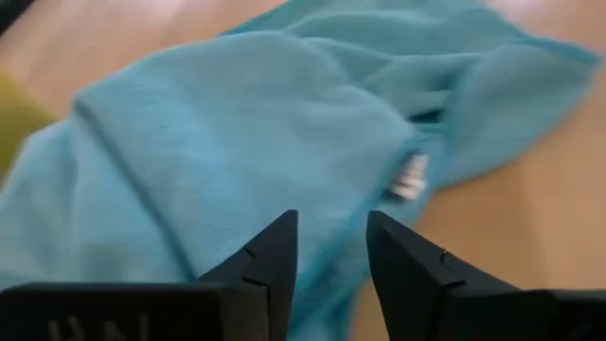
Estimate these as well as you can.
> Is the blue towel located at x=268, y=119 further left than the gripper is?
yep
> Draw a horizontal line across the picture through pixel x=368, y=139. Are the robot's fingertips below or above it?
below
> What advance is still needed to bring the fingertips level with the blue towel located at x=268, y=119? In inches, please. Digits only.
2.5
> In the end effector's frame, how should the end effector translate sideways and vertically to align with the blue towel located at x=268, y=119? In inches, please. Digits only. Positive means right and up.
[-1.2, 1.1]
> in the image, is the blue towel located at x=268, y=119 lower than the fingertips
nope
